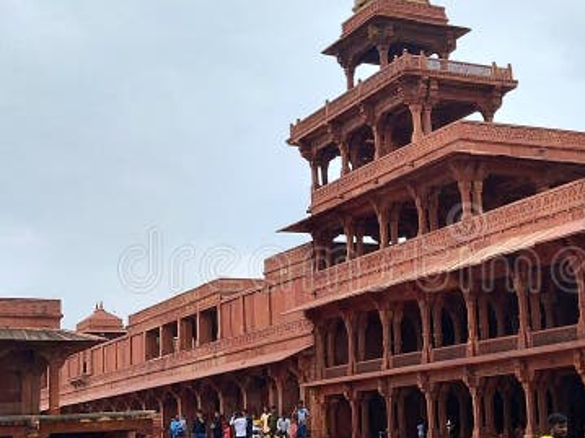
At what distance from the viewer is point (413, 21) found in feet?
117

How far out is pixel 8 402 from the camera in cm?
3059

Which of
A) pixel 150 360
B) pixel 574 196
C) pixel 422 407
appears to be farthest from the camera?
pixel 150 360

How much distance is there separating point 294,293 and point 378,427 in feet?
19.1

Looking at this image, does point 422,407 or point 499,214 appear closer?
point 499,214

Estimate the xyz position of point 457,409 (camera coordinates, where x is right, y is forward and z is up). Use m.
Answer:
(5.19, 32.38, -6.02)

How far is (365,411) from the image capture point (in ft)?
105

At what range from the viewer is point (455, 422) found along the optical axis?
1256 inches

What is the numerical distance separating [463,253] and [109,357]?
3434 centimetres

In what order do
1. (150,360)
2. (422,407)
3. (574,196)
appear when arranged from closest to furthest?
(574,196) → (422,407) → (150,360)

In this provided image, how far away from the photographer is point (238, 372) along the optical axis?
3891 centimetres

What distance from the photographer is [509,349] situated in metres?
24.6

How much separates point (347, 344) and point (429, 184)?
6530 millimetres

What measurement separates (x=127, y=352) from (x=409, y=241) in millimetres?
28929

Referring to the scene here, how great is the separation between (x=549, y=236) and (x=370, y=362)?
10.4m

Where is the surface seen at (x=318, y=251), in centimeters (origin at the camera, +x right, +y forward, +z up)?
(94, 3682, -116)

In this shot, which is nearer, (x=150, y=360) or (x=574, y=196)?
(x=574, y=196)

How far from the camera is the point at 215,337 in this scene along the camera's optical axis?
45.5m

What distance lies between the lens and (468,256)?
991 inches

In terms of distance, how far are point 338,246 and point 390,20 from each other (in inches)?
321

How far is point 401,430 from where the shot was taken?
2979 cm

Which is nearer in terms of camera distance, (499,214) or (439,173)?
(499,214)

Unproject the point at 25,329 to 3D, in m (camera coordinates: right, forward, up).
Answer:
(-7.53, 29.89, -3.14)
